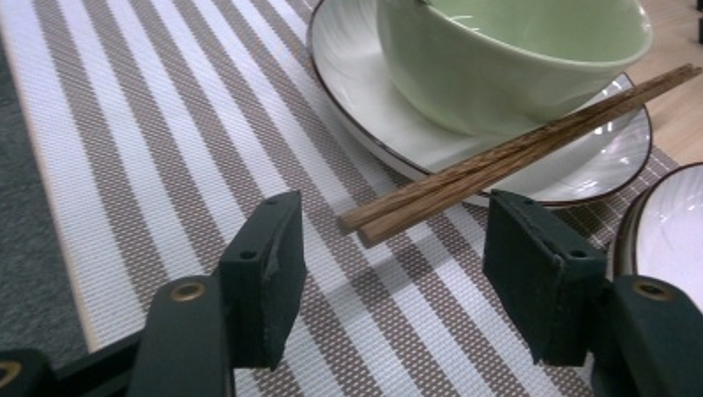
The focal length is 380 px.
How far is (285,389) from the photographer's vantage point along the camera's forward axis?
0.409 ft

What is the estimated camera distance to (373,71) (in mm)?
228

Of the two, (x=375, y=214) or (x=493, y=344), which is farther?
(x=493, y=344)

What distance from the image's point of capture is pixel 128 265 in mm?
139

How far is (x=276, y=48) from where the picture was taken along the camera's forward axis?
22.5 centimetres

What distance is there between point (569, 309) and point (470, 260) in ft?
0.314

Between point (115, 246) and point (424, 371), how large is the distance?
0.399 feet

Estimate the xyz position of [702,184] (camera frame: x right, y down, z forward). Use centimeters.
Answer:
(15.9, -0.6, 16.9)

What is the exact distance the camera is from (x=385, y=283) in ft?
0.501

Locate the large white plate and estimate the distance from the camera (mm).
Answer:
[682,214], 170 mm

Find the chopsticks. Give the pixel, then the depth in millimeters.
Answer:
(514,157), 150 millimeters

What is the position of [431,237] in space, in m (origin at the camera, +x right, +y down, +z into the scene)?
(0.036, 0.017, 0.169)

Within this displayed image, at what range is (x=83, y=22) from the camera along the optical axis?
0.208 metres

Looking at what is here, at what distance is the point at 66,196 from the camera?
0.150 meters

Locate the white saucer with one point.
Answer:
(373, 134)

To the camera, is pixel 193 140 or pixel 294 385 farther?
pixel 193 140

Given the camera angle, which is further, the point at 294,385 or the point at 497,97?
the point at 497,97

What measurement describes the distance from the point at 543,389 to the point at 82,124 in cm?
21.9

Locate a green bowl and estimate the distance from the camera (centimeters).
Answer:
[504,52], 12.9 centimeters

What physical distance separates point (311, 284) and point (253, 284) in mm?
80

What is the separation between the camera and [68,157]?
160mm
